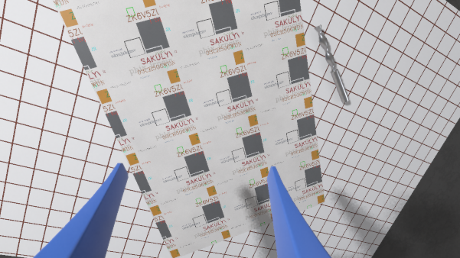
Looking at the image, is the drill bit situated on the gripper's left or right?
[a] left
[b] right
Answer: b
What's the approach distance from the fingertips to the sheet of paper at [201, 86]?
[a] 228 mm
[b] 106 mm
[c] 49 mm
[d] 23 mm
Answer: b
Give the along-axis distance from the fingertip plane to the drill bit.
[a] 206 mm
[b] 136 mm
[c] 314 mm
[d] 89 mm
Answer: b
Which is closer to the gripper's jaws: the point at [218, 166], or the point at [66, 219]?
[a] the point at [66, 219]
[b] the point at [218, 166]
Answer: b
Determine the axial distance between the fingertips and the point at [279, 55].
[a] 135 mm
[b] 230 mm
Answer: a
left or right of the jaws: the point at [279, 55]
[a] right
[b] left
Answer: a
